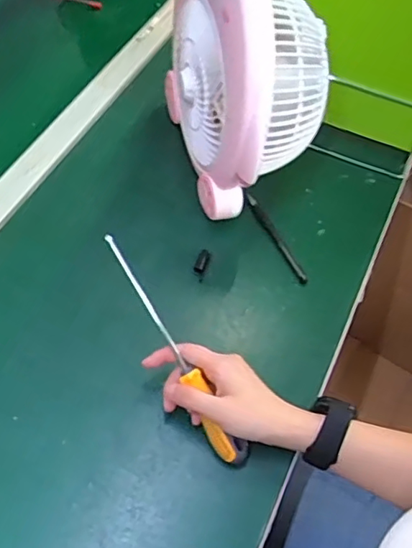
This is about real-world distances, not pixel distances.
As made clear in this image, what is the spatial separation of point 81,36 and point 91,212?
49.8cm

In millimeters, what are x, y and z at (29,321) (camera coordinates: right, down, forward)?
(-183, 49, 592)

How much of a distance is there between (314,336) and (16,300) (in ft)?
1.056

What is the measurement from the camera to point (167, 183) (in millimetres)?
696

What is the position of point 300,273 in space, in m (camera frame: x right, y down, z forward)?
(0.107, -0.001, 0.633)

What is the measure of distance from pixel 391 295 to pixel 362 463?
71.4 centimetres

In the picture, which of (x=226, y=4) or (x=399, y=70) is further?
(x=399, y=70)

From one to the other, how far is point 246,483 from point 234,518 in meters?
0.032

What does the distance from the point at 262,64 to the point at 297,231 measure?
0.686 feet

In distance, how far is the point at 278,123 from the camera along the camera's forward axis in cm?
56.5

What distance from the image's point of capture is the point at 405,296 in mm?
1154

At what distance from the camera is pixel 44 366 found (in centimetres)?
57.1

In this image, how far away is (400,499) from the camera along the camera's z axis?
491 millimetres

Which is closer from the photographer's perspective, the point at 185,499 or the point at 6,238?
the point at 185,499

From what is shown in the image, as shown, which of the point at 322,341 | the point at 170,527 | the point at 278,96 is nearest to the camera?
the point at 170,527

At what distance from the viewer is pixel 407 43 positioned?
1.734 ft

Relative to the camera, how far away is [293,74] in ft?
1.793

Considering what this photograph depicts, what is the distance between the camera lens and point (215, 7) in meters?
0.528

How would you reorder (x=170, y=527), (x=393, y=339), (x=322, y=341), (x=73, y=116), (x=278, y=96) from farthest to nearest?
(x=393, y=339) → (x=73, y=116) → (x=322, y=341) → (x=278, y=96) → (x=170, y=527)

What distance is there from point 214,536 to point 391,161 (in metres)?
0.508

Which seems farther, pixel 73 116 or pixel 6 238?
pixel 73 116

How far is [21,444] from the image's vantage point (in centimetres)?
52.1

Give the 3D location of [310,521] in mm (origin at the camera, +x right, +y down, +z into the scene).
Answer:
(122, 288, 651)
